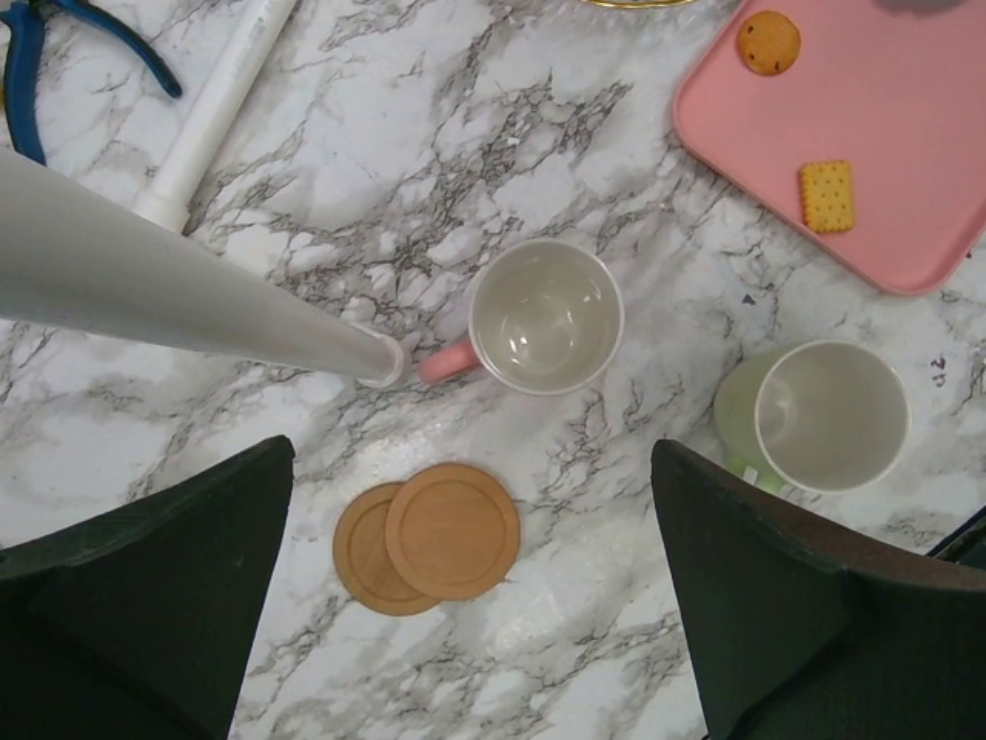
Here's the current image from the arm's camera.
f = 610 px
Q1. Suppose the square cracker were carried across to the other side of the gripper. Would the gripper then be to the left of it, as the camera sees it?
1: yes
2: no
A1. 2: no

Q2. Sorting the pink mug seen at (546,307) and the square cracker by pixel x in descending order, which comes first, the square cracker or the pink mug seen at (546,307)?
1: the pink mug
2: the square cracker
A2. 2: the square cracker

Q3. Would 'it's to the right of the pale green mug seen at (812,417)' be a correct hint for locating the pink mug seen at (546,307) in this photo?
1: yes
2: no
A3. 2: no

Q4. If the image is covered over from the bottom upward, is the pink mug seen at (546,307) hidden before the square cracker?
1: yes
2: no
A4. 1: yes

